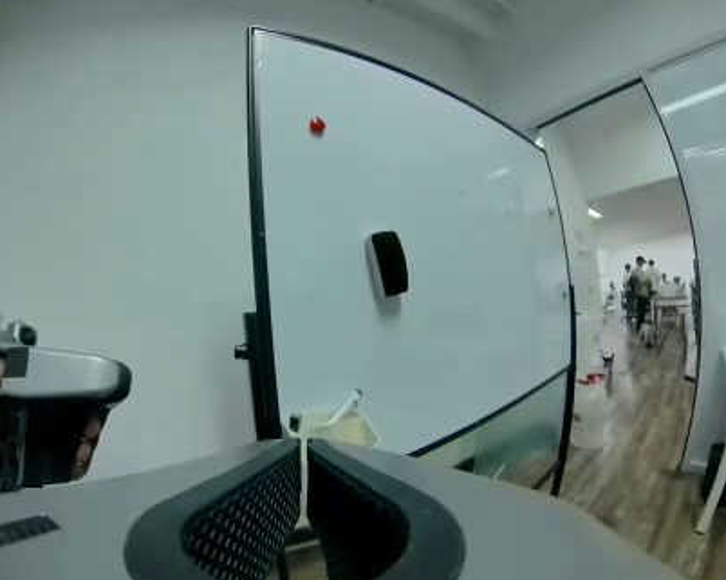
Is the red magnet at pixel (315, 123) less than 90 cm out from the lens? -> Yes
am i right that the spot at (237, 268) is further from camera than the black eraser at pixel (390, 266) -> Yes
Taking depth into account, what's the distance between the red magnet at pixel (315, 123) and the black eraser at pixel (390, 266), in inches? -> Looks like 13.0 in.
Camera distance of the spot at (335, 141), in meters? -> Roughly 0.523 m from the viewpoint.
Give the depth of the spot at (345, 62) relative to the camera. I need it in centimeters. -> Maybe 55.3 cm.
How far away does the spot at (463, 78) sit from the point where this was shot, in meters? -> 1.839 m or so.
